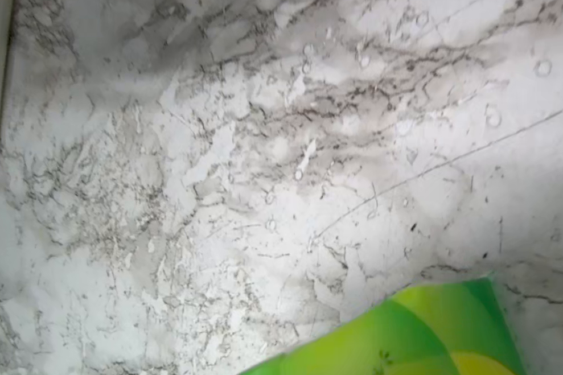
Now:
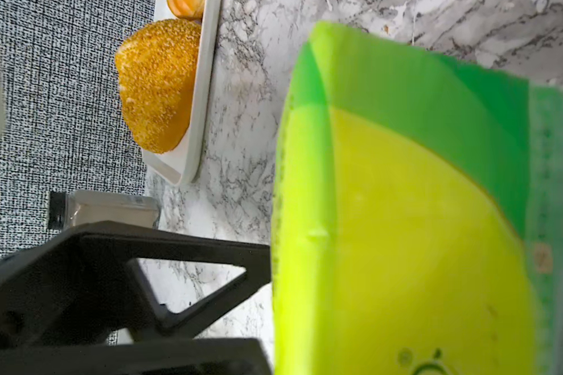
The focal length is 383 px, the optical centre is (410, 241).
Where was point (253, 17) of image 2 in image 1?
[58, 1]
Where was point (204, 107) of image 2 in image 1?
out of view
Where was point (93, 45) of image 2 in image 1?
out of view
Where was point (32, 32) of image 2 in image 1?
out of view
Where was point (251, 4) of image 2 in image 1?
out of view
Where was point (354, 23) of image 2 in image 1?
out of view
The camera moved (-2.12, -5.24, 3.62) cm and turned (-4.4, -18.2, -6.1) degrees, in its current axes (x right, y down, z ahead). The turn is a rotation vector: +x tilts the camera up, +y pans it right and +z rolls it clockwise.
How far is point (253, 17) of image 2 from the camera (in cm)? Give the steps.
Match in image 1: (58, 1)
Lens distortion: small, but non-square pixels can throw off triangulation
Depth ≈ 32.6 cm
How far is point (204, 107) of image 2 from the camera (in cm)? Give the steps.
Match in image 1: out of view, so can't triangulate
Depth ≈ 38.7 cm
